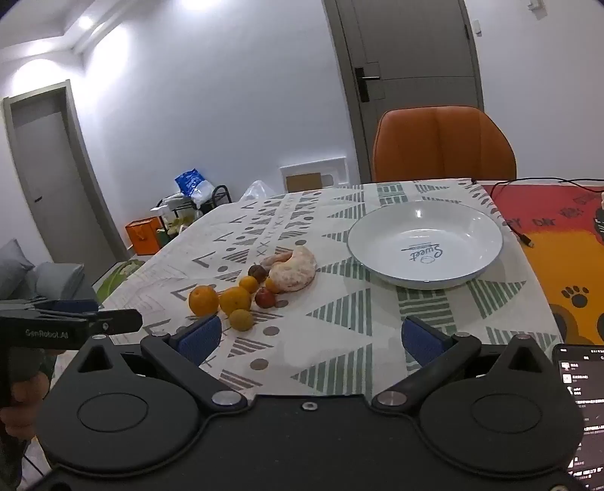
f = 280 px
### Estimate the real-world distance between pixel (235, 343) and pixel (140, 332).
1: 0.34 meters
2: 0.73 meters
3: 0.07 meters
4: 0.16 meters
4

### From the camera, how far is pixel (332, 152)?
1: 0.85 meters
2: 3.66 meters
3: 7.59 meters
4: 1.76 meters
4

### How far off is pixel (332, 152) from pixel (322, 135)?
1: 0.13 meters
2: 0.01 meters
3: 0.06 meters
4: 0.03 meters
1

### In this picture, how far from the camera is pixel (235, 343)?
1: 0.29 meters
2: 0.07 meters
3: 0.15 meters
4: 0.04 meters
1

